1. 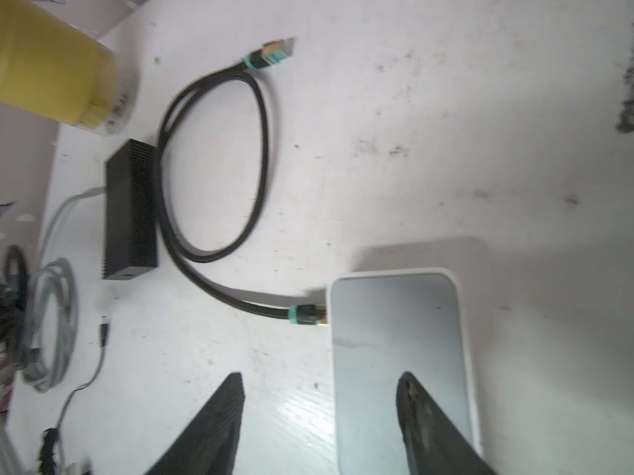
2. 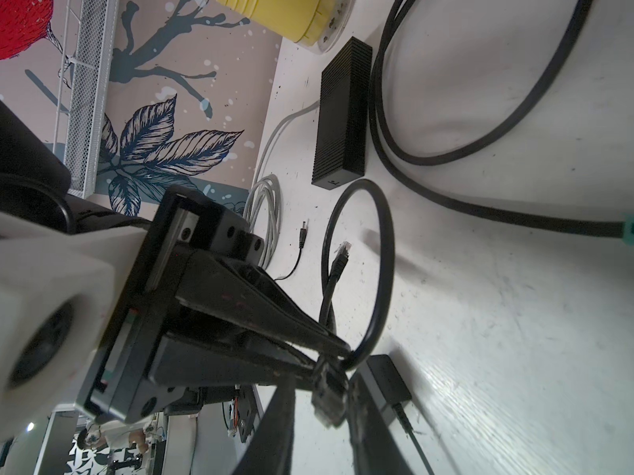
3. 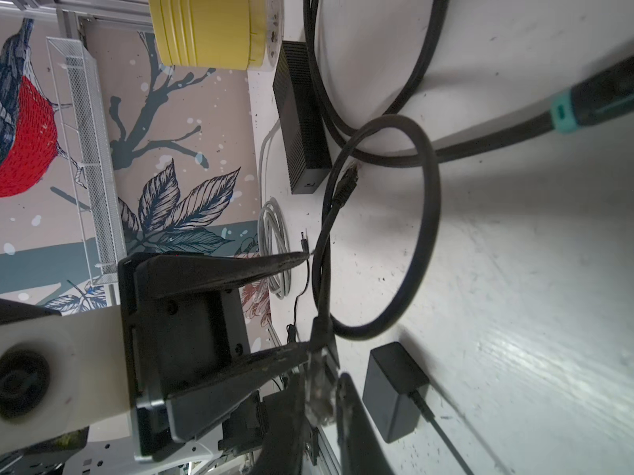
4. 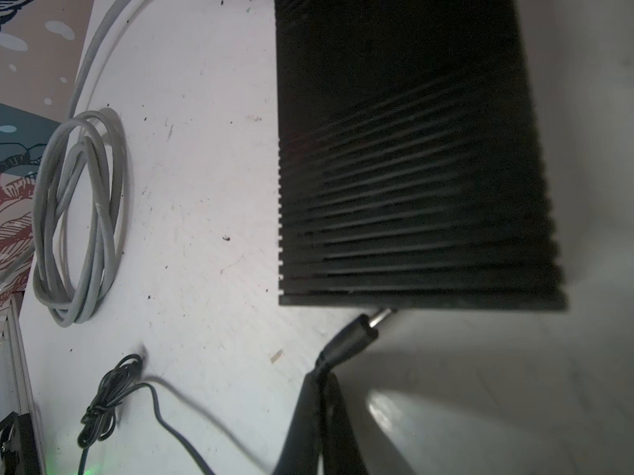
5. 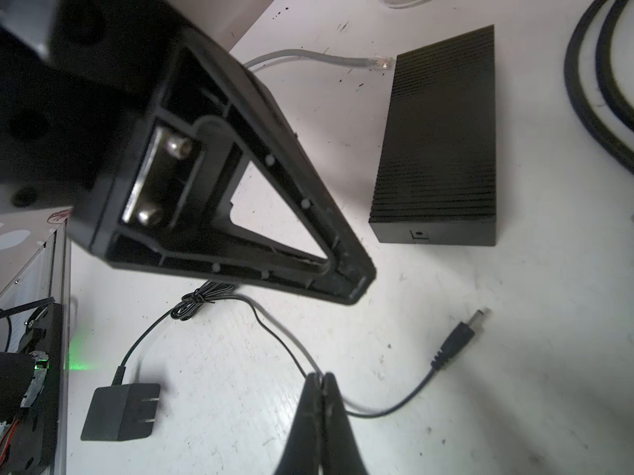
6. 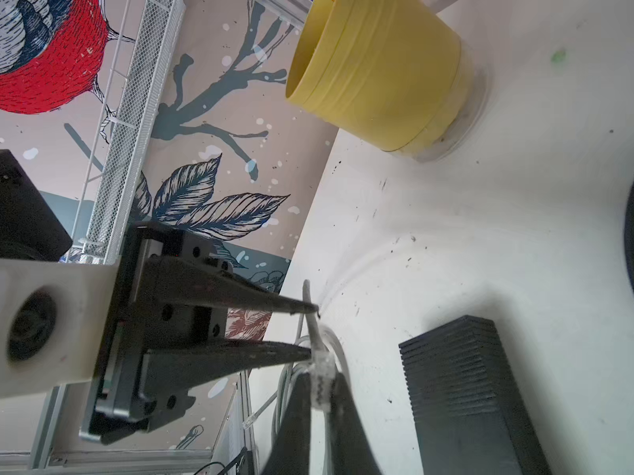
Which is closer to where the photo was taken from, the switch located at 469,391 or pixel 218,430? The switch located at 469,391.
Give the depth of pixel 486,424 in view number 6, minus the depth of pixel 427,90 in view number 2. -0.069 meters.
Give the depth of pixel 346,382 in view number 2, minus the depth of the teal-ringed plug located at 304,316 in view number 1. -0.064 meters.
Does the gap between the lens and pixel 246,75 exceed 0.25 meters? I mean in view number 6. Yes.
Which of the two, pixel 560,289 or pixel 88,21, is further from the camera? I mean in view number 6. Pixel 88,21.
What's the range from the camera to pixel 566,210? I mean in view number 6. Approx. 0.159 meters.
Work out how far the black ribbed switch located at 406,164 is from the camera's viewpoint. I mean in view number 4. Approx. 0.077 meters.
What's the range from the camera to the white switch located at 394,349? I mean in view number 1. Approx. 0.129 meters.
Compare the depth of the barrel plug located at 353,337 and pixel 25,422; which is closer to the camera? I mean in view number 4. The barrel plug located at 353,337.
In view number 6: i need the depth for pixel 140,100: Approx. 0.455 meters.
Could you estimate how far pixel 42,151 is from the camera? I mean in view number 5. Approx. 0.060 meters.
